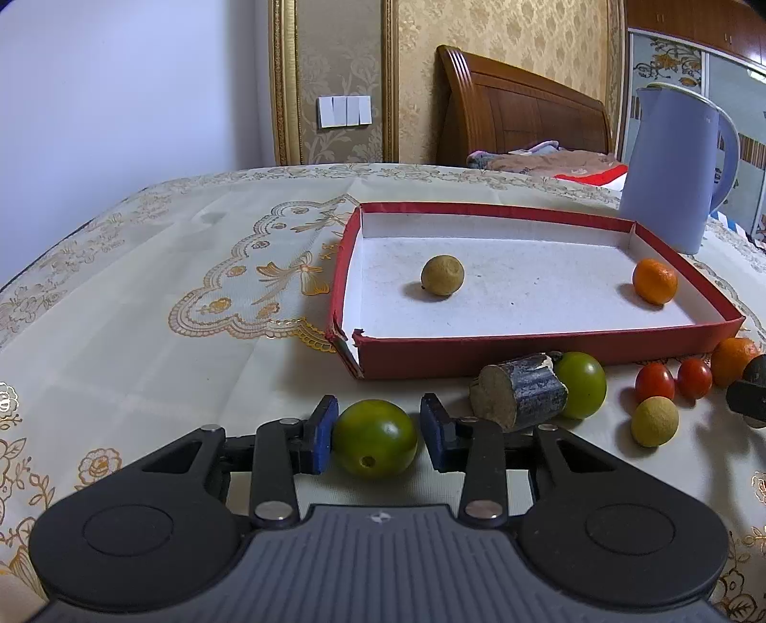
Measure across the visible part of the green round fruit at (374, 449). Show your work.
True size ~ 3.0 cm
Edge pixels: (374, 399), (374, 478)
Apparent size = 478 - 399 = 79 px
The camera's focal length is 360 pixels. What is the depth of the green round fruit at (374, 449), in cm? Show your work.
Depth = focal length * true size / apparent size = 360 * 3.0 / 79 = 13.7 cm
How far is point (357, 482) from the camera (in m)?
0.138
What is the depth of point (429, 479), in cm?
14.0
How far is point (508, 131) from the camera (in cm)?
125.2
